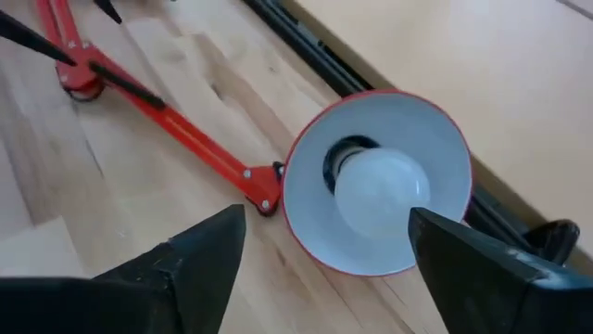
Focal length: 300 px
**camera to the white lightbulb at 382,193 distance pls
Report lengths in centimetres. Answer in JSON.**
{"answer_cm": 18.6}

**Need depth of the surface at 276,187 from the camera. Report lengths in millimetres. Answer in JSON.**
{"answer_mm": 272}

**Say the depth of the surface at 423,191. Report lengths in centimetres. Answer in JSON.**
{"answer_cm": 18.8}

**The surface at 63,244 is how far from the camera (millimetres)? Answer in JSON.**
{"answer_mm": 227}

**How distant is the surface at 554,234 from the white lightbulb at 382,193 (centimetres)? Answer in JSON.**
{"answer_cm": 23.5}

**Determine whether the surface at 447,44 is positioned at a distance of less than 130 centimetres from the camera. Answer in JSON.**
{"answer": true}

